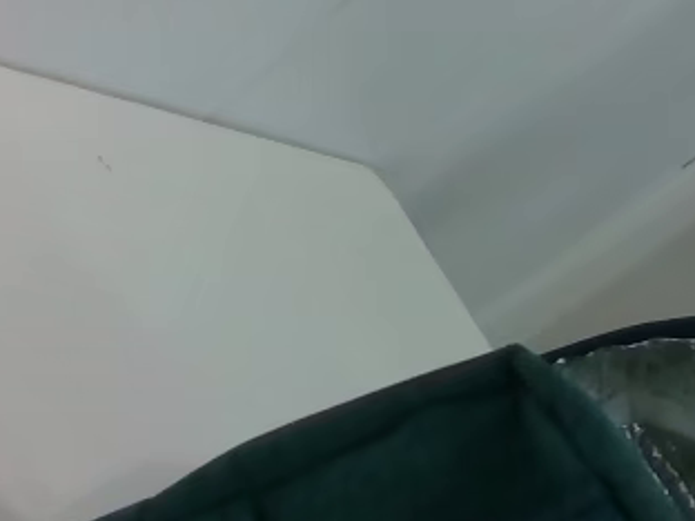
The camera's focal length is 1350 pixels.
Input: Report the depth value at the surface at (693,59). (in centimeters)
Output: About 97.0 centimeters.
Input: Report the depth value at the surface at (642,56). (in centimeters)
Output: About 90.7 centimeters.
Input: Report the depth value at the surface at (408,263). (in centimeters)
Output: About 78.6 centimeters.
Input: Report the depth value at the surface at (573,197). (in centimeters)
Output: About 113.0 centimeters.
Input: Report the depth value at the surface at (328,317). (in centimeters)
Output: About 64.5 centimeters.
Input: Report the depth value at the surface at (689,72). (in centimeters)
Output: About 99.2 centimeters.
